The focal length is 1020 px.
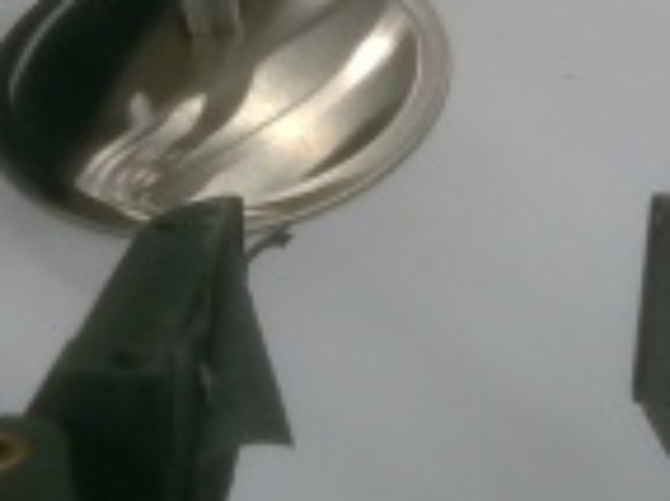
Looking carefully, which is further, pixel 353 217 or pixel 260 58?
pixel 260 58

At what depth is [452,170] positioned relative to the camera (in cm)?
28.7

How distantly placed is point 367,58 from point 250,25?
1.54 inches

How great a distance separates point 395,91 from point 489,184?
43 millimetres

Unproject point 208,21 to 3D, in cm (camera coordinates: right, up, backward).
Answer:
(-3.8, 6.9, -30.3)

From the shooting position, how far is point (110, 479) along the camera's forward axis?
0.243 feet

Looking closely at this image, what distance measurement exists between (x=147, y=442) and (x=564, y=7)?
0.289 metres

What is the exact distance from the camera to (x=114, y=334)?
0.079 m

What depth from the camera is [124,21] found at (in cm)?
31.8

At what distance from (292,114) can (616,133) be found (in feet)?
0.309

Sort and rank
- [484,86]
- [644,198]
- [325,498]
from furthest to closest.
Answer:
1. [484,86]
2. [644,198]
3. [325,498]

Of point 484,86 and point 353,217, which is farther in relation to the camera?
point 484,86

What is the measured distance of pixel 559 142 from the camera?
29.2cm

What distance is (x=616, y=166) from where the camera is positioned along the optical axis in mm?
284

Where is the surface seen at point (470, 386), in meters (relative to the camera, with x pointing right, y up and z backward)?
(0.032, -0.032, -0.242)

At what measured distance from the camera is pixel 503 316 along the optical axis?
0.834ft

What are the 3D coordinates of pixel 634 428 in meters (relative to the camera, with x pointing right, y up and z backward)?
(0.068, -0.040, -0.233)

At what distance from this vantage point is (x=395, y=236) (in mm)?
273

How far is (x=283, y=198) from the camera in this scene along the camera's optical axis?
0.279m

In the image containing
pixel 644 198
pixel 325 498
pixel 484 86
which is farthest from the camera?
pixel 484 86

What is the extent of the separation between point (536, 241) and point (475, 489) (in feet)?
0.240
